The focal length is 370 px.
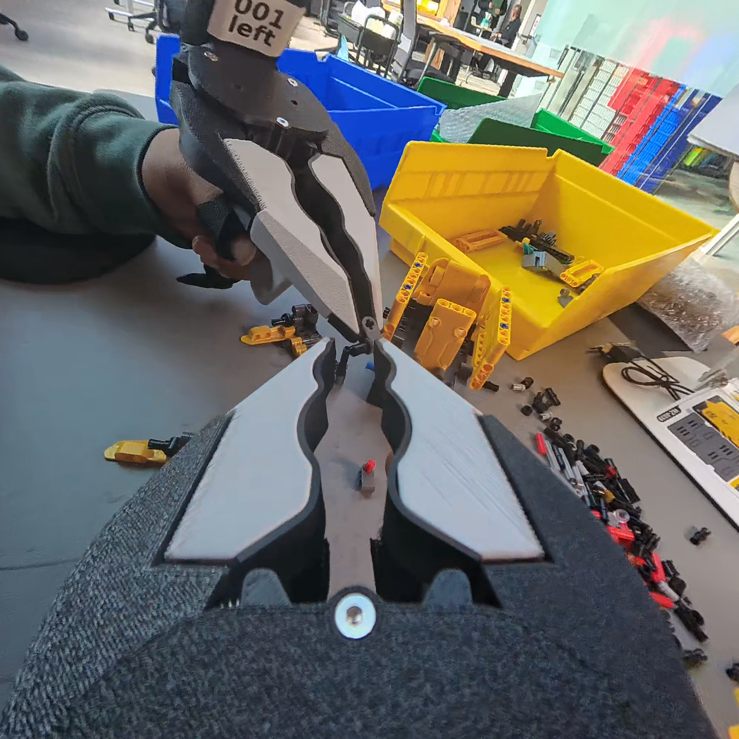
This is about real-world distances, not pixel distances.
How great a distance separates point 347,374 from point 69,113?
0.23 metres

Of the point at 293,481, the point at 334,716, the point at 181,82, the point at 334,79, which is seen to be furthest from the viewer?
the point at 334,79

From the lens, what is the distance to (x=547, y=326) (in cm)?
27.8

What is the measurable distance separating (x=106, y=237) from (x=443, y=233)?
13.45 inches

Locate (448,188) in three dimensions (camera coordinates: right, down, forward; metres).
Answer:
(0.085, -0.194, 0.405)

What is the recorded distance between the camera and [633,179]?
4.10 metres

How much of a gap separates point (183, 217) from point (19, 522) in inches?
7.30

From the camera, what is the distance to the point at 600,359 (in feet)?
1.20

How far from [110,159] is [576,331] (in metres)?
0.42

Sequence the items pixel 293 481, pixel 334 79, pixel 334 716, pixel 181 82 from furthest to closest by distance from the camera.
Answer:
1. pixel 334 79
2. pixel 181 82
3. pixel 293 481
4. pixel 334 716

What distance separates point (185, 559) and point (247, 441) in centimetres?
2.9

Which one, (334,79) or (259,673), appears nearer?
(259,673)

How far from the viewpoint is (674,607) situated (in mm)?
204

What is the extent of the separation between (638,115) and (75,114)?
5.42m

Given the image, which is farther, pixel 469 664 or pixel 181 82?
pixel 181 82

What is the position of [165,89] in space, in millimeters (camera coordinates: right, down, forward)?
(-224, -305, 405)

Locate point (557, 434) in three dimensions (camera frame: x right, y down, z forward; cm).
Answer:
(13.6, 4.8, 26.9)

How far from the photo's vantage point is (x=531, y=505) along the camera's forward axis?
0.237 ft

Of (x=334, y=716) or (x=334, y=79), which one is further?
(x=334, y=79)

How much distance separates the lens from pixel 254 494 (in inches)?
2.85

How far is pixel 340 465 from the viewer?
21.3 centimetres

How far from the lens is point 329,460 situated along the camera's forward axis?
214mm

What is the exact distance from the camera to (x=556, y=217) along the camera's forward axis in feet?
1.69
